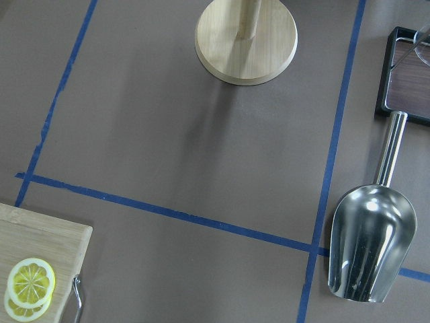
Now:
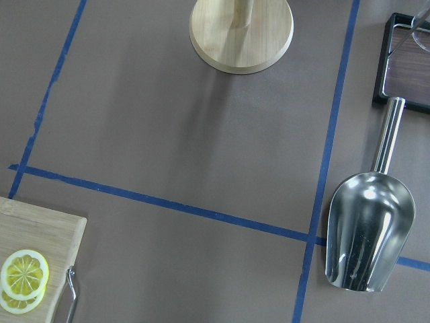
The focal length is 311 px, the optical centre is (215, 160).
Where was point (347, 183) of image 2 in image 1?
[349, 195]
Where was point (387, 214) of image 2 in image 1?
[389, 226]
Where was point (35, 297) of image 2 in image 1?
[41, 305]
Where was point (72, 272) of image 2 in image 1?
[78, 281]
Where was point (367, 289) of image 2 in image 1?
[369, 300]
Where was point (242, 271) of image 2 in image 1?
[245, 281]
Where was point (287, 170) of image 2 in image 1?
[290, 181]
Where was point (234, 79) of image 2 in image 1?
[239, 90]
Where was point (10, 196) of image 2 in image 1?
[16, 204]
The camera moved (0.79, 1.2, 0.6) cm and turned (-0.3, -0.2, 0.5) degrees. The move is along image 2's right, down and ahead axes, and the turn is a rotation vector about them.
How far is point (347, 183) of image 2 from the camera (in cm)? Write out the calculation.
Match in image 1: (349, 195)
Lens distortion: small
Corrected for the turn = (349, 195) rotated by (0.3, 0.2, -0.5) degrees = (351, 192)
Disparity in y = 192 − 183 = 9 px, too small to triangulate
Depth ≈ 37.0 cm
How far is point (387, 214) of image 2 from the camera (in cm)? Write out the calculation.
Match in image 1: (389, 226)
Lens distortion: small
Corrected for the turn = (389, 226) rotated by (0.3, 0.2, -0.5) degrees = (391, 223)
Disparity in y = 223 − 214 = 9 px, too small to triangulate
Depth ≈ 36.3 cm
